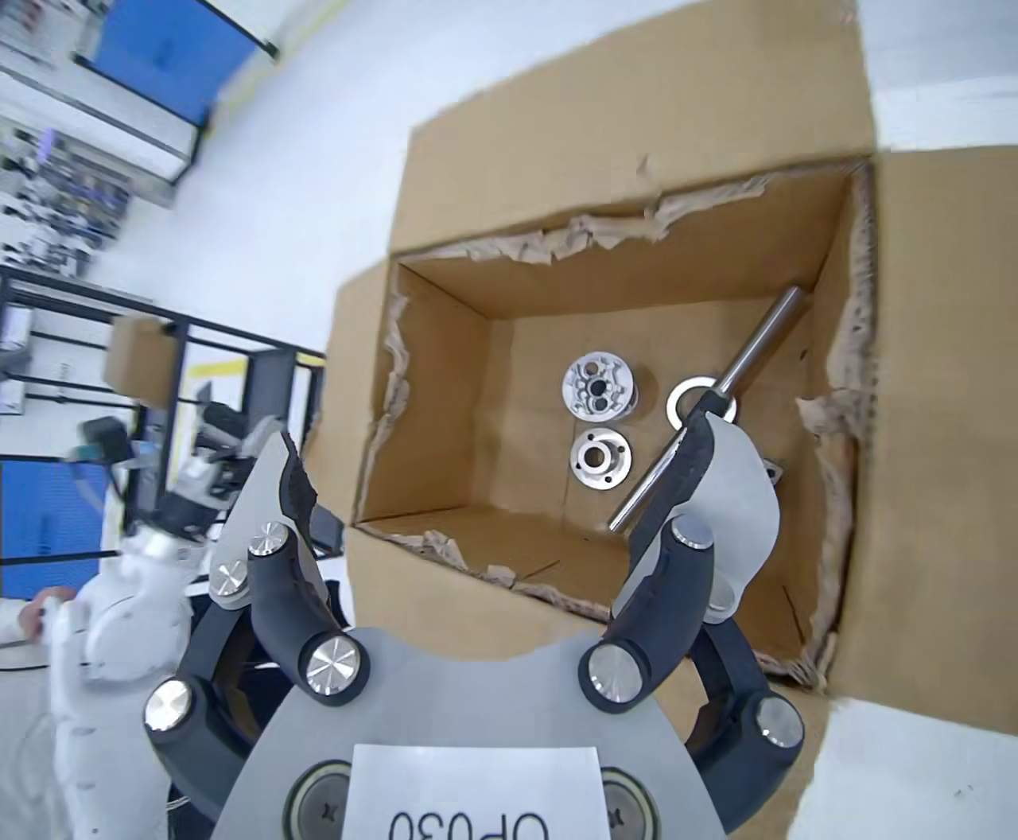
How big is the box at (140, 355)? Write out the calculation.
True size ≈ 21.3 cm
Endpoints: (135, 398), (145, 316)
Size in pixels = √((145 − 135)² + (398 − 316)²) = 83 px
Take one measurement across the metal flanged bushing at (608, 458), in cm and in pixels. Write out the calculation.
True size ≈ 5.7 cm
Endpoints: (570, 458), (631, 458)
Size in pixels = 631 − 570 = 61 px
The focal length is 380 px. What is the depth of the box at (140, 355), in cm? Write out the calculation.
Depth = focal length × true size ÷ size in pixels = 380 × 21.3 ÷ 83 = 97.5 cm
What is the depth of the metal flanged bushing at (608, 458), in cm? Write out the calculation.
Depth = focal length × true size ÷ size in pixels = 380 × 5.7 ÷ 61 = 35.5 cm
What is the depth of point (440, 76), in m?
1.585
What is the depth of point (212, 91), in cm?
308.9
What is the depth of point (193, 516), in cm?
37.3
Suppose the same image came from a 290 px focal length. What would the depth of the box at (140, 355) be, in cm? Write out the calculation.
Depth = focal length × true size ÷ size in pixels = 290 × 21.3 ÷ 83 = 74.4 cm
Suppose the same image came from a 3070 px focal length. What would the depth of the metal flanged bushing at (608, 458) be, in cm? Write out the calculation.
Depth = focal length × true size ÷ size in pixels = 3070 × 5.7 ÷ 61 = 286.9 cm
